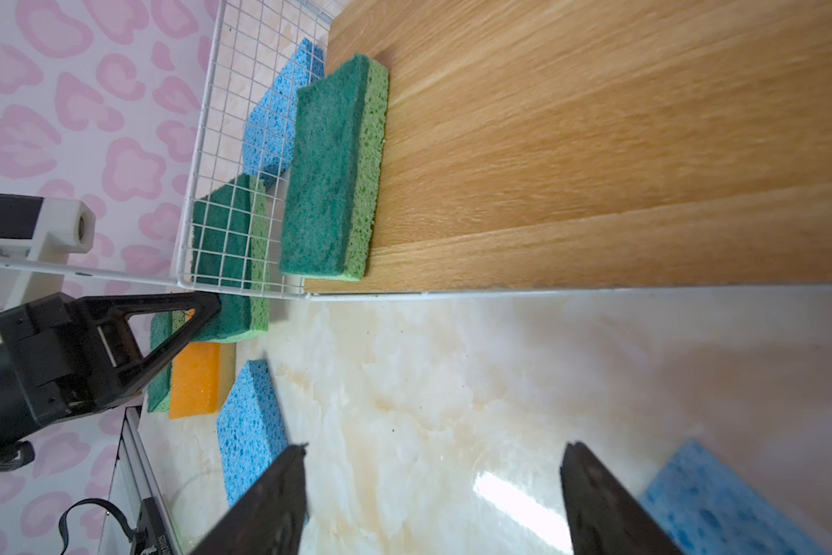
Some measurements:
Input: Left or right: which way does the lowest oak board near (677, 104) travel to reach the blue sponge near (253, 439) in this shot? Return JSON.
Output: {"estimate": "left"}
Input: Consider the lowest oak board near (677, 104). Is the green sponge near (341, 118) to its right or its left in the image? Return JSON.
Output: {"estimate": "left"}
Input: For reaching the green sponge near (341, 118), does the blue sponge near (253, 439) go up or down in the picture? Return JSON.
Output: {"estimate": "up"}
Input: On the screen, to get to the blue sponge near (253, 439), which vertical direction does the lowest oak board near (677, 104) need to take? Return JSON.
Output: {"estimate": "down"}
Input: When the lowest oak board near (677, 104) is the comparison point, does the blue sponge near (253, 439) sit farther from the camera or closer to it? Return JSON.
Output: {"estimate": "farther"}
